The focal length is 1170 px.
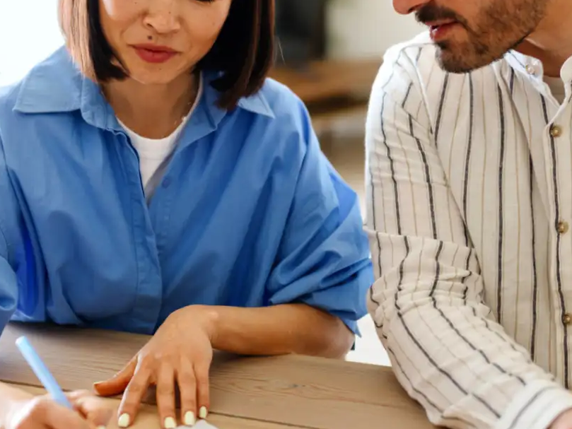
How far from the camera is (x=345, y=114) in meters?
5.45

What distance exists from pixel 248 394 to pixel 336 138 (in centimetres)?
462

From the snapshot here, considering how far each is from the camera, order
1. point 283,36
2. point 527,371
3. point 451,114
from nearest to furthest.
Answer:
point 527,371, point 451,114, point 283,36

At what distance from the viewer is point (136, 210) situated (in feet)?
4.71

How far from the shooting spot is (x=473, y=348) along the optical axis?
46.4 inches

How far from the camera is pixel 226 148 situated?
1489 millimetres

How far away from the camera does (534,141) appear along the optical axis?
4.40ft

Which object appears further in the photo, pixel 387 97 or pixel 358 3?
pixel 358 3

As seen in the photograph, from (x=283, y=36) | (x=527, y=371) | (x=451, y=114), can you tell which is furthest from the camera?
(x=283, y=36)

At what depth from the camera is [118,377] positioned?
3.97 ft

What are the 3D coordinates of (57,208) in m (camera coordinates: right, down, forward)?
(-0.27, -0.01, 1.39)

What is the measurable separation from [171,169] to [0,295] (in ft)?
0.89

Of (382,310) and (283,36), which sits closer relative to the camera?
(382,310)

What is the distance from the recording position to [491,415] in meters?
1.07

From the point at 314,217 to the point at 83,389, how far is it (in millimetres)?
420

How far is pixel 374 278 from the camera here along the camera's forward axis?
137 cm

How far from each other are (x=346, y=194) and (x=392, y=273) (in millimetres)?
324

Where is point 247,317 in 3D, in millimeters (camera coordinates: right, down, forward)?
(-44, 118, 1344)

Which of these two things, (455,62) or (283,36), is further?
(283,36)

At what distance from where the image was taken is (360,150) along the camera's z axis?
18.7 feet

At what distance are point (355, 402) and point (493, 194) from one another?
324 millimetres

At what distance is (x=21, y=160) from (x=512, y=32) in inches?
23.1

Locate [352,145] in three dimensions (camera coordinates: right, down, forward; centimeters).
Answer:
(33, -34, 574)
